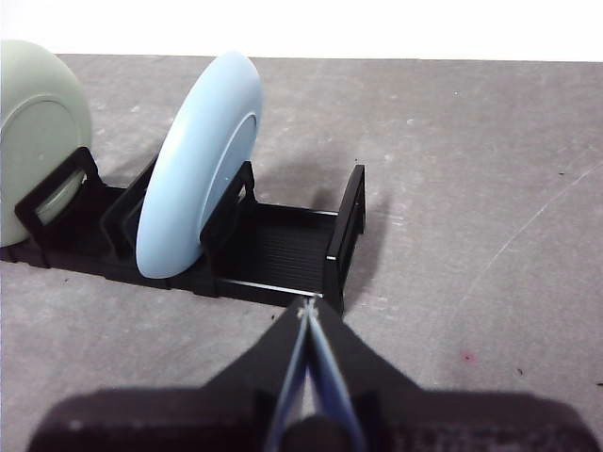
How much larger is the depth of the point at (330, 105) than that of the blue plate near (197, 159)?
34.8 cm
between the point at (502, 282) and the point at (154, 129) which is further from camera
The point at (154, 129)
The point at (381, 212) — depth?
45.1 cm
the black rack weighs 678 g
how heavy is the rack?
678 g
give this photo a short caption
two pastel dishes standing in a black rack
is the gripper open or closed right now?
it looks closed, with its finger tips meeting at a point.
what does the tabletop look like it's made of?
it looks like a worn, stone-like or laminate surface, though it's hard to be certain.
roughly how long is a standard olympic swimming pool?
an olympic swimming pool is 50 metres long.
